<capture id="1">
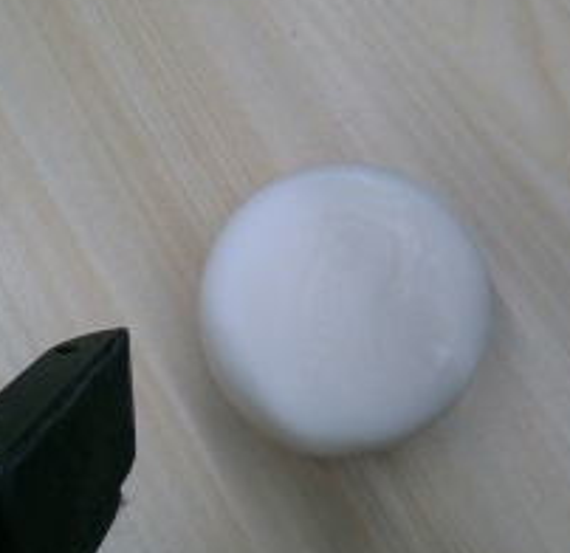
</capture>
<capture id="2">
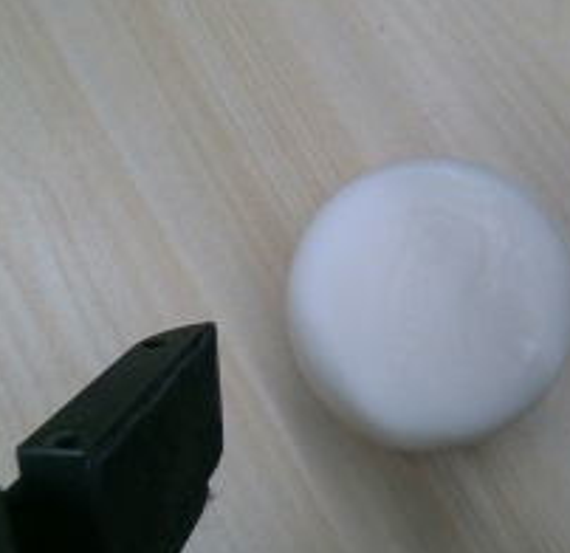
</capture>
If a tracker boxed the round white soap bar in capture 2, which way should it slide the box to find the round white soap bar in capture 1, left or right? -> left
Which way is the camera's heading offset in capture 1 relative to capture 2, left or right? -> right
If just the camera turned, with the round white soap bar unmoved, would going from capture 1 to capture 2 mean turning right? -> no
